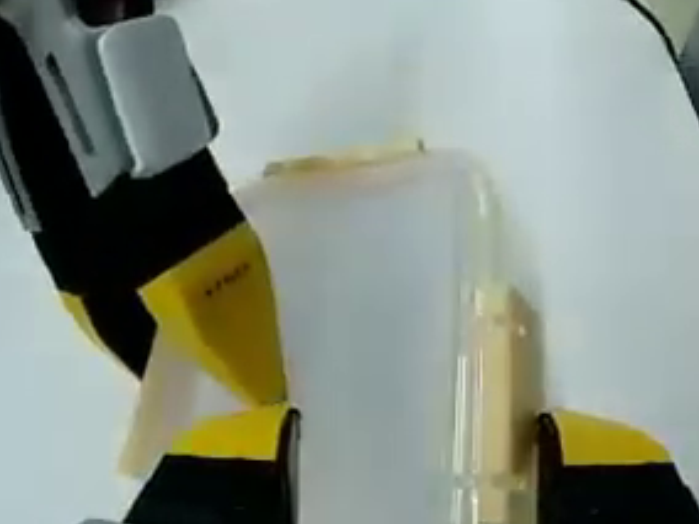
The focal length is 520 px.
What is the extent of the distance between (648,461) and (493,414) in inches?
1.74

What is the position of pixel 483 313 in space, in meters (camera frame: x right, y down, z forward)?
(0.034, 0.014, 0.132)

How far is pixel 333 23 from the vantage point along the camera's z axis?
37.8cm

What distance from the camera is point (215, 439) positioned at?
9.6cm

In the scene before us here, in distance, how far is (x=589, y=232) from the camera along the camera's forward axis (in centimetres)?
20.3

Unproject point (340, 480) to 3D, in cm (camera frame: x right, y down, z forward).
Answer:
(-0.6, 8.7, 19.5)

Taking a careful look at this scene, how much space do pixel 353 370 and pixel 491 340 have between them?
101 mm

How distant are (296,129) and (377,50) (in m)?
0.080

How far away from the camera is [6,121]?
0.428 feet

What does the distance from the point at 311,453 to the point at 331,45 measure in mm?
283

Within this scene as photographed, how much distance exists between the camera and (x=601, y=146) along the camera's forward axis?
221mm

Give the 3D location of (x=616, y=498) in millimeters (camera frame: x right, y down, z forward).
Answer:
(41, 40, 70)

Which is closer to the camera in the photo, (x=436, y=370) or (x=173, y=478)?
(x=173, y=478)

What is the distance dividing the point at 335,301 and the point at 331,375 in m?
0.036

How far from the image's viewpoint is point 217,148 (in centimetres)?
34.5

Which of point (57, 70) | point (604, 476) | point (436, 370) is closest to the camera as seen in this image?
point (604, 476)

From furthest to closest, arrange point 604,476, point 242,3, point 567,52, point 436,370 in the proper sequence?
1. point 242,3
2. point 567,52
3. point 436,370
4. point 604,476

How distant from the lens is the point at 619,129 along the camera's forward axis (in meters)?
0.221

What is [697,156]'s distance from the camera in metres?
0.195

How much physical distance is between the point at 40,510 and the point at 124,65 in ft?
0.926

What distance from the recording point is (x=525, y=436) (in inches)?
4.77

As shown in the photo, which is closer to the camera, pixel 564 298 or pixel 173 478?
pixel 173 478

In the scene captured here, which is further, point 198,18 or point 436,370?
point 198,18
